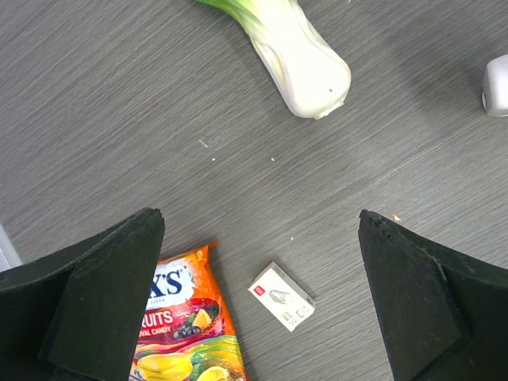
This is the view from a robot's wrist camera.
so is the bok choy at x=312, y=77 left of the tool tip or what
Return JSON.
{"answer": false}
